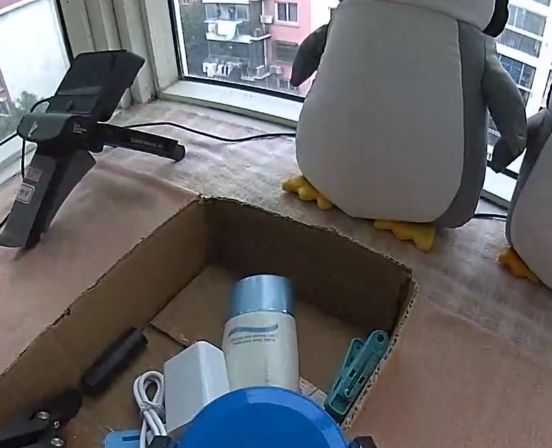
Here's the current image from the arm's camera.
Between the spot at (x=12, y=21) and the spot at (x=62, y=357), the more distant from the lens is the spot at (x=12, y=21).
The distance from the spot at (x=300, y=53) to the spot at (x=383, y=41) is 0.112 m.
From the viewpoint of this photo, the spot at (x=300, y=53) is 0.395 m away.
